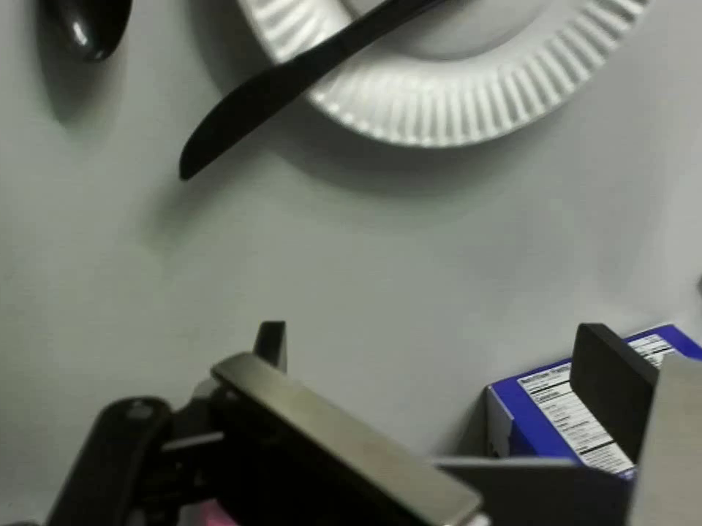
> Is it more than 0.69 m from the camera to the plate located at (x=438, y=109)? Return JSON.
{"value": false}
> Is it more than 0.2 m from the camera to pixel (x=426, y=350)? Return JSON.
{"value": true}
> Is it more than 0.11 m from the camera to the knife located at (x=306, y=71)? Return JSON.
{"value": true}
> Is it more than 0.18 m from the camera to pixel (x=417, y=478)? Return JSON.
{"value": false}
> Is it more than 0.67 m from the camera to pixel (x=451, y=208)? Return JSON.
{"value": false}
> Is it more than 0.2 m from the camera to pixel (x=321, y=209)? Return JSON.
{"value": true}
